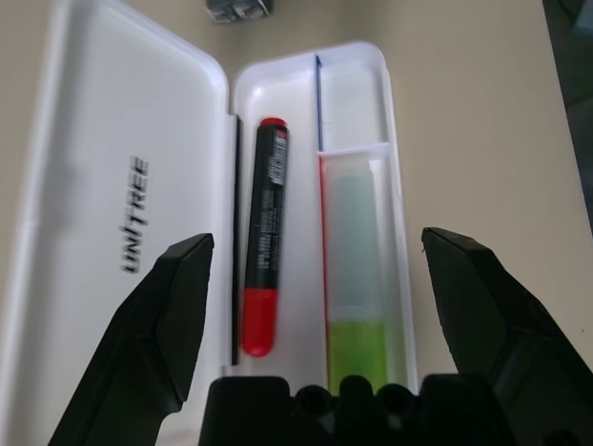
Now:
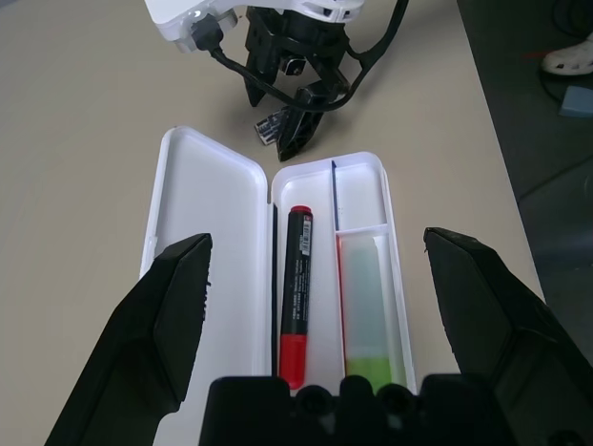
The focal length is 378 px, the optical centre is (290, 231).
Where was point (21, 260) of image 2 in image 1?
out of view
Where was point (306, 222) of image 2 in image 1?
[280, 139]
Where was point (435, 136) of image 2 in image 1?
[457, 21]
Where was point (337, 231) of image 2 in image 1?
[321, 152]
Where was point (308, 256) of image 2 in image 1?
[281, 186]
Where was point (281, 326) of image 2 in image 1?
[245, 275]
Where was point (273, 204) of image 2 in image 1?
[235, 116]
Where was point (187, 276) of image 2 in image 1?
on the gripper
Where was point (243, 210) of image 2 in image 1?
[194, 122]
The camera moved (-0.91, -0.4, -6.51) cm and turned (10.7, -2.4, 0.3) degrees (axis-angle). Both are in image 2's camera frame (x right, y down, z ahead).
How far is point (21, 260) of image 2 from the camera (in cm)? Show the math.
In image 1: out of view, so can't triangulate
Depth ≈ 37.0 cm
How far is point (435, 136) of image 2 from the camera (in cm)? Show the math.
In image 1: (457, 21)
Lens distortion: small
Without the rotation = (457, 21) rotated by (-10.7, 2.4, -0.3) degrees = (461, 102)
Shift in y = 102 - 136 = -34 px
Pixels from centre = 102 - 231 = -129 px
Depth = (focal length × move down - pixels from centre × move ahead) / shift = (378 × (-0.4) - (-129) × (-6.51)) / (-34) = (-151.2 - 839.79) / (-34) = -990.99 / (-34) = 29.1 cm
